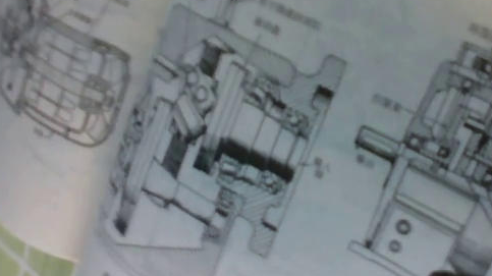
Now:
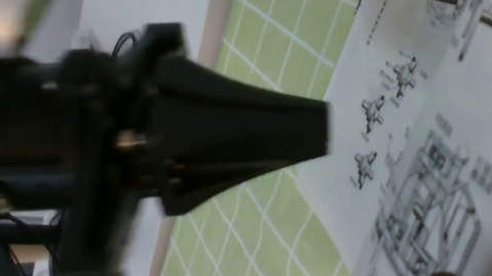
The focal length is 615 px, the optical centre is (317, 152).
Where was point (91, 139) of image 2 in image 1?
out of view
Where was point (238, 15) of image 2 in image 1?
out of view
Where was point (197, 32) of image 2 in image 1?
out of view
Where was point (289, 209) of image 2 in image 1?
out of view
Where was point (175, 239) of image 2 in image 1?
out of view
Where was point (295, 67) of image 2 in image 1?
out of view
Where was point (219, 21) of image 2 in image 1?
out of view
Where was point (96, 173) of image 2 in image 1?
out of view
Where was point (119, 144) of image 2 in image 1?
out of view
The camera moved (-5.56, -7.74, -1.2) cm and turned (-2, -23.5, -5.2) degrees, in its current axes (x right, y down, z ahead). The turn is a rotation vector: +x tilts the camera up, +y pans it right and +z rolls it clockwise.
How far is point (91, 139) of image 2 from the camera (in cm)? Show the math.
Same point in image 1: out of view, so can't triangulate
Depth by eye ~ 23.1 cm
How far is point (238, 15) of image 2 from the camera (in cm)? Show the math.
Same point in image 1: out of view, so can't triangulate
Depth by eye ~ 52.5 cm
